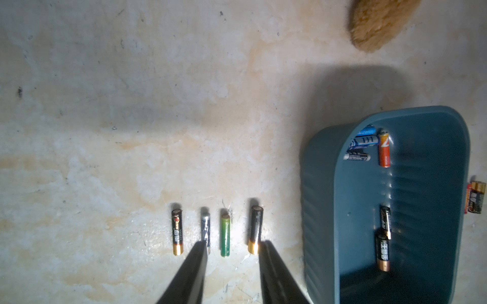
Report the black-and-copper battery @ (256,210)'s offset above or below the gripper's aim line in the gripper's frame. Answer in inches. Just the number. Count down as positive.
2
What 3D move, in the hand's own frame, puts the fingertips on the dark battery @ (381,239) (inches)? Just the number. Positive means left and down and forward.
-8, 5, 4
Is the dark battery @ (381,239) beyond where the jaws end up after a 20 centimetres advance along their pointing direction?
no
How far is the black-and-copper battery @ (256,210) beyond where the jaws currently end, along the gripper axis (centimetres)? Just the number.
8
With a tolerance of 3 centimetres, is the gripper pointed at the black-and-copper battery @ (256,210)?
no
